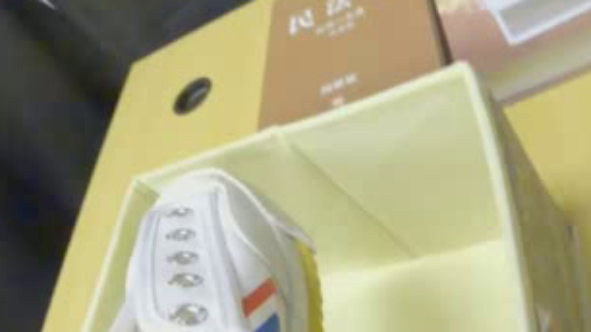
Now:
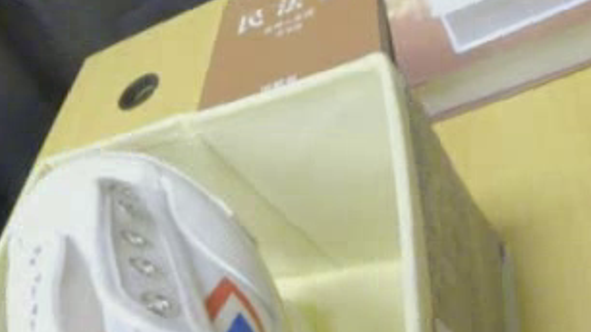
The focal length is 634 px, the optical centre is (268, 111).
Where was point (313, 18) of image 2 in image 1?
[364, 16]
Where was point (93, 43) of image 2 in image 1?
[137, 48]
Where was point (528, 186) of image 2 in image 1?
[588, 168]
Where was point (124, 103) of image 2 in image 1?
[179, 108]
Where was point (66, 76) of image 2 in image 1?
[114, 82]
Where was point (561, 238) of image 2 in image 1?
out of view
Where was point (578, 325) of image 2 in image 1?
out of view
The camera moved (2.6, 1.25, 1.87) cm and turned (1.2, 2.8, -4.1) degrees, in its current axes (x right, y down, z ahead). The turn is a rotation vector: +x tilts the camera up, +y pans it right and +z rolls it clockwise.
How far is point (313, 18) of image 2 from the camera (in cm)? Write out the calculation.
Same point in image 1: (364, 16)
Lens distortion: too large to triangulate
Depth ≈ 52.8 cm
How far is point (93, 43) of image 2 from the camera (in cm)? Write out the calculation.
Same point in image 1: (137, 48)
Lens distortion: too large to triangulate
Depth ≈ 101.6 cm
